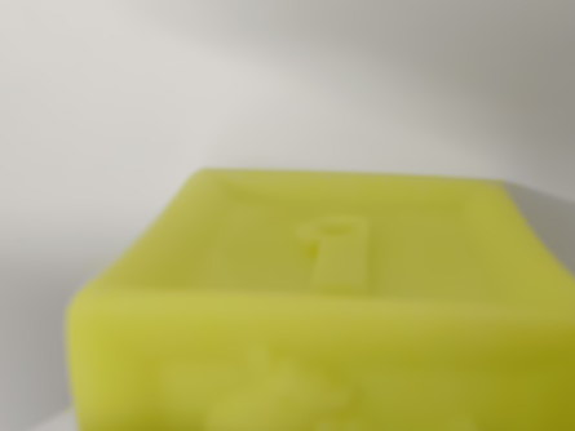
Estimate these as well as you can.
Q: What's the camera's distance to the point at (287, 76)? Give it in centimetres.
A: 11.2 centimetres
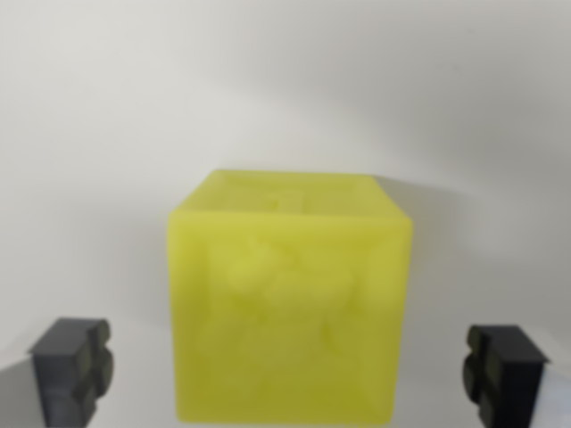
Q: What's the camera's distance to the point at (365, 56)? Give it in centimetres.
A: 14.1 centimetres
